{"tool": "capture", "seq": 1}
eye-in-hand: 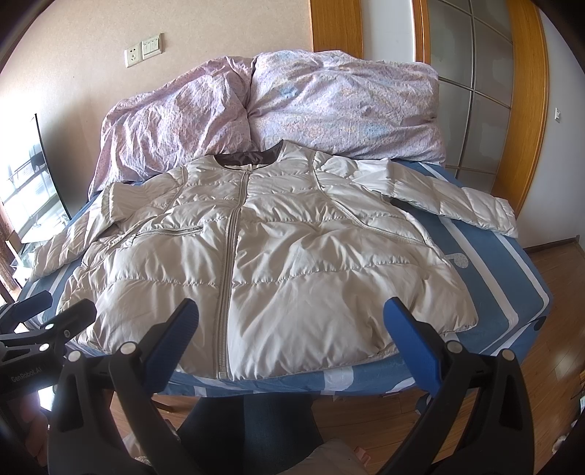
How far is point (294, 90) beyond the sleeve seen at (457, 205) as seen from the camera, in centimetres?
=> Approx. 16.7cm.
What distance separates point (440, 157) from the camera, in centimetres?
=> Approx. 56.0cm.
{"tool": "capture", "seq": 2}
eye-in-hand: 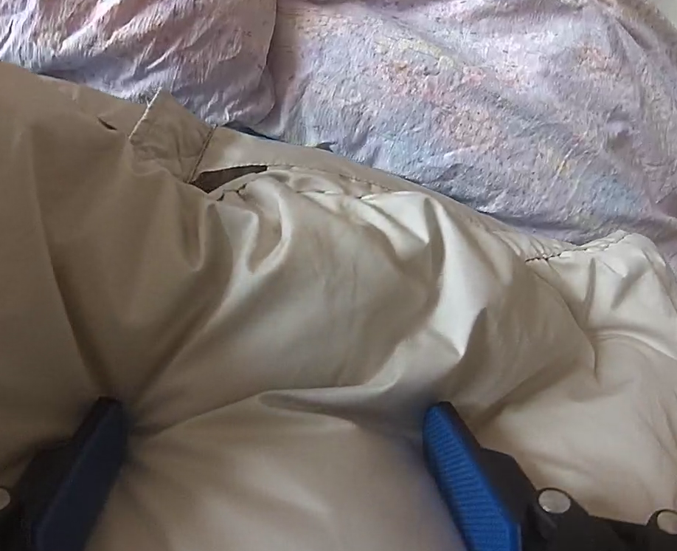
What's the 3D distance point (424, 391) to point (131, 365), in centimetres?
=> Approx. 7.5cm.
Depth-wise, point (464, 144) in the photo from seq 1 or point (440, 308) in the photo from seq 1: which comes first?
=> Point (440, 308) in the photo from seq 1.
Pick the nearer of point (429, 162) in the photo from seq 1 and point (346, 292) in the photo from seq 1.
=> Point (346, 292) in the photo from seq 1.
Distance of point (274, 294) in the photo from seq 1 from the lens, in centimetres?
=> Approx. 21.1cm.
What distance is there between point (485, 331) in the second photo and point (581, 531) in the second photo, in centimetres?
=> Approx. 6.1cm.
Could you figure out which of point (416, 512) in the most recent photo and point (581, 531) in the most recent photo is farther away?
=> Point (416, 512) in the most recent photo.
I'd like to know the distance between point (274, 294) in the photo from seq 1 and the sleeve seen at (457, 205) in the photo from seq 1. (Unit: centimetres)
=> Approx. 38.1cm.
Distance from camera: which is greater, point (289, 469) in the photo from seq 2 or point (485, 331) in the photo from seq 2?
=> Point (485, 331) in the photo from seq 2.
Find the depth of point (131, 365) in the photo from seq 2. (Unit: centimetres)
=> Approx. 10.1cm.
